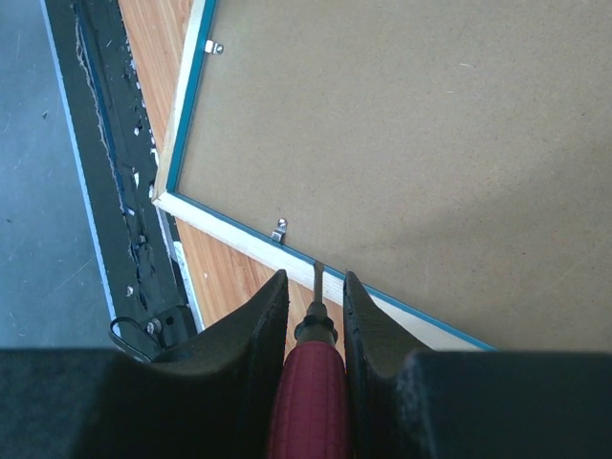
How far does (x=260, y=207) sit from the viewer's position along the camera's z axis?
11.43 inches

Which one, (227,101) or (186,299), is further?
(186,299)

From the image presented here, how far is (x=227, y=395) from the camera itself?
67 millimetres

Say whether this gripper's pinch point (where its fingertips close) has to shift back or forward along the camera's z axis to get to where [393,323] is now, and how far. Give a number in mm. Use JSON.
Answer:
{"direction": "back", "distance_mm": 55}

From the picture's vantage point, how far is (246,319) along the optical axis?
0.326ft

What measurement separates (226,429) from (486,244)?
0.558ft

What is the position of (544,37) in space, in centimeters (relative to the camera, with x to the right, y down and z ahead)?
(11.2, -9.0, 18.4)

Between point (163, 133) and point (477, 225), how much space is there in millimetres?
280

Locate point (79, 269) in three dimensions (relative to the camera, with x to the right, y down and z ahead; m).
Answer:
(-0.240, 0.042, 0.452)

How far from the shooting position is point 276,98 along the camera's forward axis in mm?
283

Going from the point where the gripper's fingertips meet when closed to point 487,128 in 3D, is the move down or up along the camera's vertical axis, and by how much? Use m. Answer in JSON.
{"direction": "up", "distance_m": 0.069}

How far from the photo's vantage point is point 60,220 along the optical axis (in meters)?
0.476

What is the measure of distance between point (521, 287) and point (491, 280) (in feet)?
0.045

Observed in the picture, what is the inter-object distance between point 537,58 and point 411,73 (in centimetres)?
6.5

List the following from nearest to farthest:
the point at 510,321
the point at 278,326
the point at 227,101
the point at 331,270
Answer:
the point at 278,326
the point at 510,321
the point at 331,270
the point at 227,101

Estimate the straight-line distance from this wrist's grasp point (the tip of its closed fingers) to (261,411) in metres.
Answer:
0.061

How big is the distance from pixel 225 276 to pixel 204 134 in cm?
11.1

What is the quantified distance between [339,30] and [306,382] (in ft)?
0.743

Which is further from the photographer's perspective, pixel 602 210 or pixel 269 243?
pixel 269 243

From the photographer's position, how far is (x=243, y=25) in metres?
0.302

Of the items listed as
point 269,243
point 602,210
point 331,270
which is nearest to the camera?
point 602,210

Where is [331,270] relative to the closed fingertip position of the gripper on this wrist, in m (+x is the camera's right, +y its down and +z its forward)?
(0.012, 0.006, 0.103)

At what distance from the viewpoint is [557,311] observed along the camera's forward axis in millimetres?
181

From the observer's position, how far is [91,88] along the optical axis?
0.429 meters

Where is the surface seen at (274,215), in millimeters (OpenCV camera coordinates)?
(-21, -10, 283)

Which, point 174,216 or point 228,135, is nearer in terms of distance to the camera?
point 228,135

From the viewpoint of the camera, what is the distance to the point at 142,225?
1.265 feet
